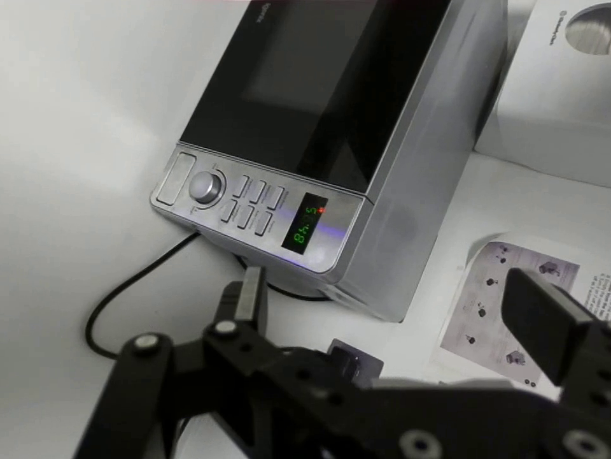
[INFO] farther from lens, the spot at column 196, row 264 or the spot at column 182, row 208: The spot at column 196, row 264.
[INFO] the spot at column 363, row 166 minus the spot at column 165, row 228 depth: -147 millimeters.
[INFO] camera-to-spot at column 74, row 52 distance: 379 millimeters.
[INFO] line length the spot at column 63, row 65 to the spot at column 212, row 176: 159 millimeters.
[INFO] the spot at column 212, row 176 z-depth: 436 millimeters.
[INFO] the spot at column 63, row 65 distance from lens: 375 millimeters.
